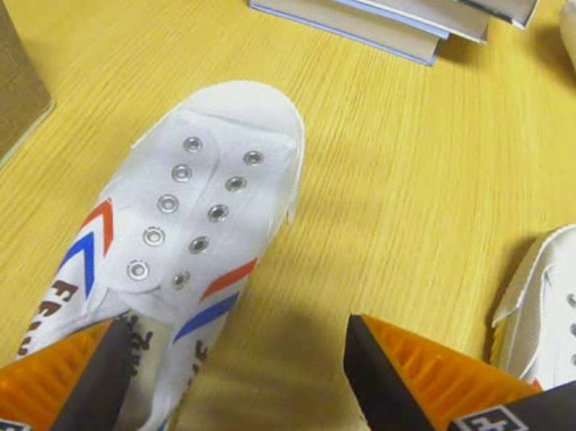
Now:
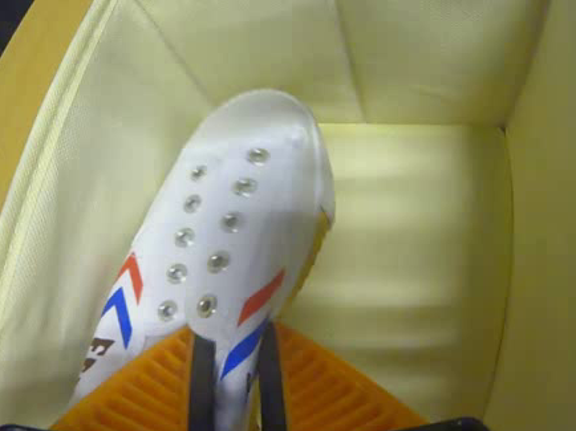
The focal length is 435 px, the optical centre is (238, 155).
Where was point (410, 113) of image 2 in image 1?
out of view
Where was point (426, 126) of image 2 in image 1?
hidden
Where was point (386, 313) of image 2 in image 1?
out of view
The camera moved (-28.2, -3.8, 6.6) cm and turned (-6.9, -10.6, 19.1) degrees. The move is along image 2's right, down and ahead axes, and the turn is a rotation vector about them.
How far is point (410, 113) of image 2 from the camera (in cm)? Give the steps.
Same point in image 1: out of view, so can't triangulate
Estimated depth: about 25.8 cm
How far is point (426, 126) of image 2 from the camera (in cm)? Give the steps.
Same point in image 1: hidden, so can't triangulate
Estimated depth: about 27.0 cm
